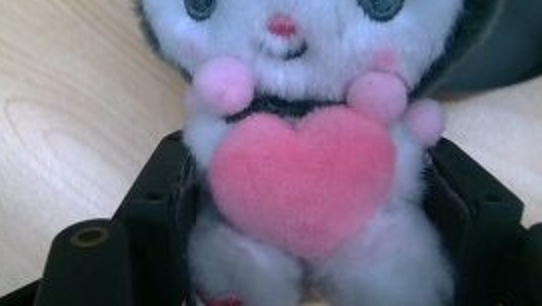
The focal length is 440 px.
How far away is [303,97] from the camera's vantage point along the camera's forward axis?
0.063m

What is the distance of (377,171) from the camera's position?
61mm

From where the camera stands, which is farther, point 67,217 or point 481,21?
point 67,217

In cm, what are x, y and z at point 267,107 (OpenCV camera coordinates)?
(-0.1, -0.7, 6.4)

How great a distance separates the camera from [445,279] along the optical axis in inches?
2.75

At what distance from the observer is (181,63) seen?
0.069m

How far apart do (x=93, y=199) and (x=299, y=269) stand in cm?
13.8

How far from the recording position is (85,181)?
0.180 m

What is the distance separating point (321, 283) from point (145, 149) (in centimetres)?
13.0

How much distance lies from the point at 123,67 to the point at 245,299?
14.2cm

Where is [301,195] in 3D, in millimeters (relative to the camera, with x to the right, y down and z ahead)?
(4, 6, 59)

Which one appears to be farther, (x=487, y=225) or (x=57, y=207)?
(x=57, y=207)

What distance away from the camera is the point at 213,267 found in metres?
0.069

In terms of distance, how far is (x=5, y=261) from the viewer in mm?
178

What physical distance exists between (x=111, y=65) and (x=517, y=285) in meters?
0.166

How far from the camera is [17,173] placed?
17.9 centimetres

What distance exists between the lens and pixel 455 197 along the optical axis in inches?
2.96

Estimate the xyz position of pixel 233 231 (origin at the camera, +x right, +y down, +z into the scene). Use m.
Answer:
(-0.006, 0.012, 0.066)

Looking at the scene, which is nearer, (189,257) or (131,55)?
(189,257)

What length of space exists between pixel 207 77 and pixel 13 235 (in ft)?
0.522
